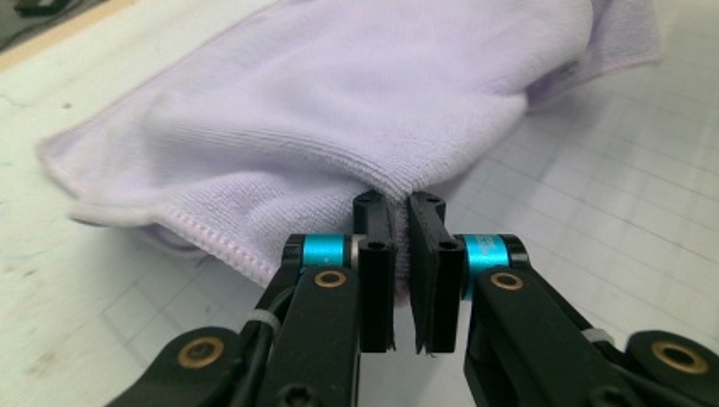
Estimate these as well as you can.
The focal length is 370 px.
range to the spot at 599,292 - 172 mm
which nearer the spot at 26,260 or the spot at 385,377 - the spot at 385,377
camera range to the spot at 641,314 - 165 mm
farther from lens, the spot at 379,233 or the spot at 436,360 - the spot at 436,360
